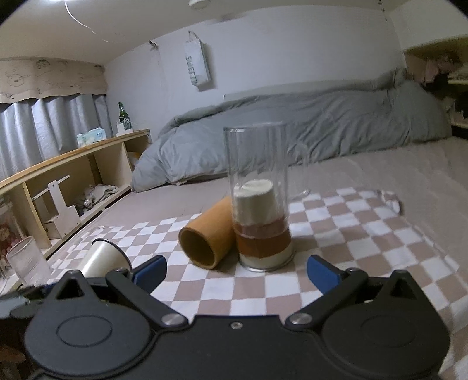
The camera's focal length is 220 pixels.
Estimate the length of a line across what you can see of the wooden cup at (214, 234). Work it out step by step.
Actual size ≈ 6.5 cm
Endpoints: (200, 215), (227, 252)
Apparent size = √((227 − 200)² + (252 − 215)²) = 46 px
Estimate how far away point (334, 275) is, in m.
0.09
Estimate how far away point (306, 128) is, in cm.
98.5
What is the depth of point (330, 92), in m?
1.09
